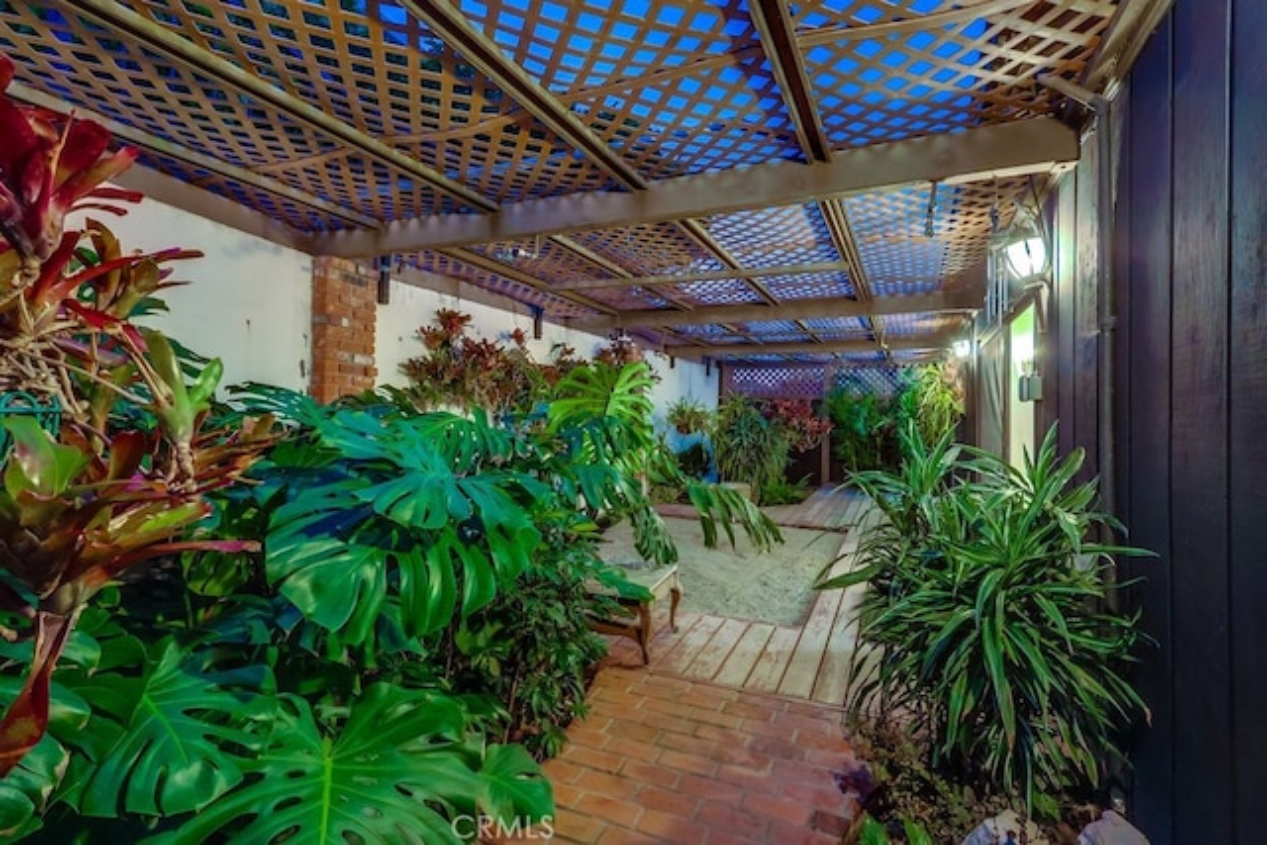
In this image, is the wooden beam located at [737, 190] narrower than 0.23 feet? No.
Which one is closer to the lens, the wall-mounted lantern located at [1024, 246] or the tropical green leaf located at [165, 735], in this image? Tell me briefly. The tropical green leaf, I think.
The palm-like plant located at [996, 616]: how wide? A rough figure will do. Tell me briefly. Around 4 feet across.
Roughly how long would you say the wooden beam located at [737, 190] is? A rough figure will do. Tell me briefly. Maybe 12 feet.
